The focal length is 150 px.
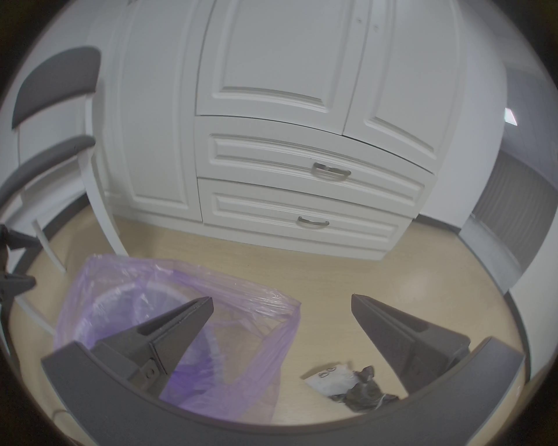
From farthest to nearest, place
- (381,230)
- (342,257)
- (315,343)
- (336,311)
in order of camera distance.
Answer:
(342,257)
(381,230)
(336,311)
(315,343)

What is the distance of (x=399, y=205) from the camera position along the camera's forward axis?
1.446 ft

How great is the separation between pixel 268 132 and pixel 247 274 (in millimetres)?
441

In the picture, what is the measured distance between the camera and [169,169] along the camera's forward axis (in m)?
0.417

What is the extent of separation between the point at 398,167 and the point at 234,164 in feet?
1.625

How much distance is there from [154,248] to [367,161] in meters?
0.805

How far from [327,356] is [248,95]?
2.310 ft

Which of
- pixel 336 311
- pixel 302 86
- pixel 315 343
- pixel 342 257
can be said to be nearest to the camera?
pixel 302 86

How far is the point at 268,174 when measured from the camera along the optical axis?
16.44 inches

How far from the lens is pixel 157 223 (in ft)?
1.885

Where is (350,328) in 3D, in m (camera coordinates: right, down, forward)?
(0.221, 0.322, 0.377)

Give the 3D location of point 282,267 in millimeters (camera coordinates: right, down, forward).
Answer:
(12, 162, 542)

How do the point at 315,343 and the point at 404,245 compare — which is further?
the point at 404,245

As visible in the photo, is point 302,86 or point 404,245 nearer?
point 302,86

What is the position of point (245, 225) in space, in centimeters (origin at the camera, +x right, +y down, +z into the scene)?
(-12.1, 0.7, 54.1)

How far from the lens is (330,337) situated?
1.165ft

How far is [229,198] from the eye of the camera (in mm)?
480

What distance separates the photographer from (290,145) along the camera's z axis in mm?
367

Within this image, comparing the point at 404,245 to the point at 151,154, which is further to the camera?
the point at 404,245

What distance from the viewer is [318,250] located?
608mm

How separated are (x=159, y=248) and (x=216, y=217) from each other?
0.909 ft

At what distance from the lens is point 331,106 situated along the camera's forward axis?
30.4 centimetres

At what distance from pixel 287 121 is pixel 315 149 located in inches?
4.09
